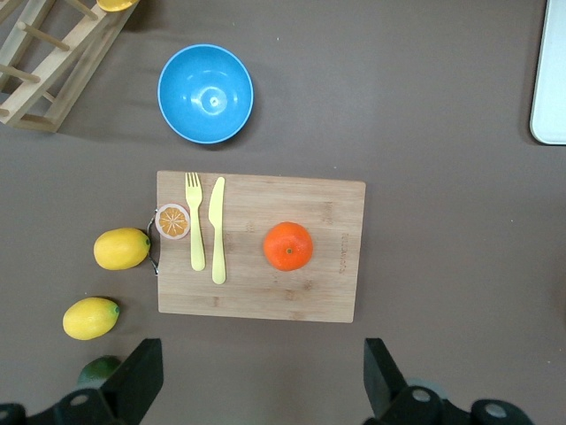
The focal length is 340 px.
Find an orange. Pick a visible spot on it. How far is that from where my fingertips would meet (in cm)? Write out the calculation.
Where the fingertips would meet: pixel (264, 345), depth ≈ 16.4 cm
Orange: pixel (287, 243), depth ≈ 49.5 cm
Ahead = object depth - fingertip depth = 49.5 - 16.4 = 33.1 cm
Right of the fingertips ≈ 1.3 cm
Down from the fingertips ≈ -2.2 cm
Distance = √(ahead² + right² + down²) = √(33.1² + 1.3² + (-2.2)²) = 33.2 cm
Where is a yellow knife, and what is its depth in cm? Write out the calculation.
Pixel: (217, 199)
Edge pixels: (216, 181), (217, 283)
Span in pixels = √((217 - 216)² + (283 - 181)²) = 102 px
Real span ≈ 16.6 cm
Distance from the camera = focal length · real span / span in pixels = 340 · 16.6 / 102 = 55.3 cm
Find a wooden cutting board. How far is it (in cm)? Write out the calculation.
Pixel: (317, 292)
Edge pixels: (160, 241), (358, 252)
Span in pixels = √((358 - 160)² + (252 - 241)²) = 198 px
Real span ≈ 32.1 cm
Distance from the camera = focal length · real span / span in pixels = 340 · 32.1 / 198 = 55.1 cm
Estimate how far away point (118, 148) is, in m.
0.541
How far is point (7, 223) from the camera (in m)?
0.561
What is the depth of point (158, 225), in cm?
54.5
